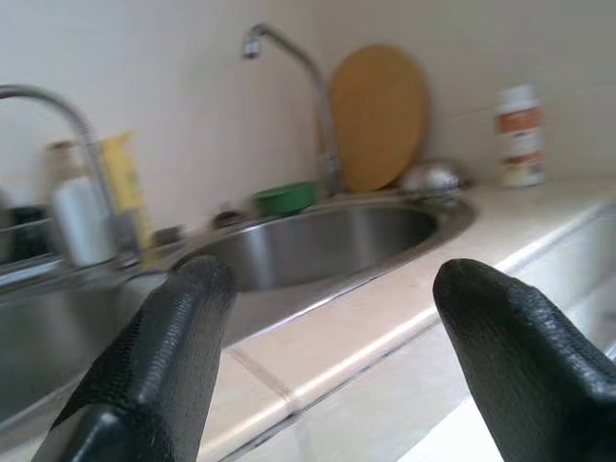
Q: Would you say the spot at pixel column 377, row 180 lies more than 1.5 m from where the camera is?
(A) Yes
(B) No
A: (B) No
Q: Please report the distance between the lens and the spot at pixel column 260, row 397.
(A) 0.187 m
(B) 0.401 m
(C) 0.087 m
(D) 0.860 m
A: (A) 0.187 m
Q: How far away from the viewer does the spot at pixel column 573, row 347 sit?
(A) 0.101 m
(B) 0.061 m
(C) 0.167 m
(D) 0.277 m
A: (B) 0.061 m
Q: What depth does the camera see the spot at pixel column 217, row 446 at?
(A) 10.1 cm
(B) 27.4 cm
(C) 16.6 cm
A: (C) 16.6 cm
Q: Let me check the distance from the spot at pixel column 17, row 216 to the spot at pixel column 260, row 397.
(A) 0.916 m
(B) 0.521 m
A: (B) 0.521 m
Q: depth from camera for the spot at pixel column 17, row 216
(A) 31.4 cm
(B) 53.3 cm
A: (B) 53.3 cm
